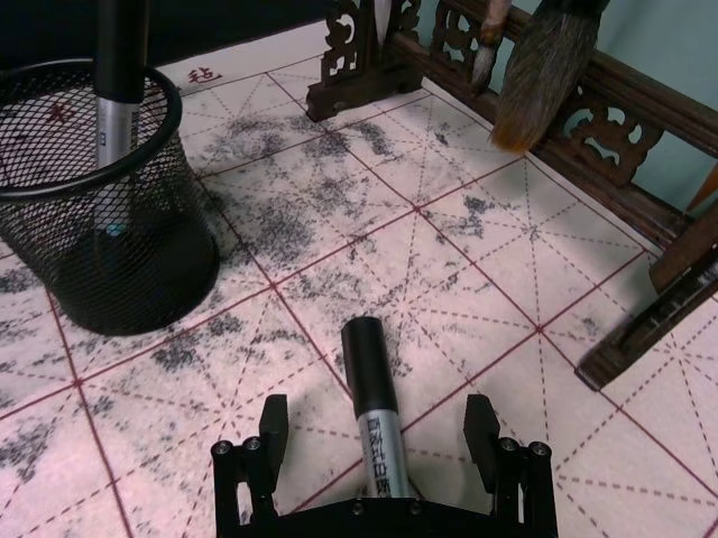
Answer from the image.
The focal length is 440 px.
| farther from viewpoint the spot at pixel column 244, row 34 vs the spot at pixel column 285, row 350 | spot at pixel column 244, row 34 |
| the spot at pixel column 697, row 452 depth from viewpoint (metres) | 0.194 |
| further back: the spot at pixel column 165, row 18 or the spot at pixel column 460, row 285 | spot at pixel column 165, row 18 |
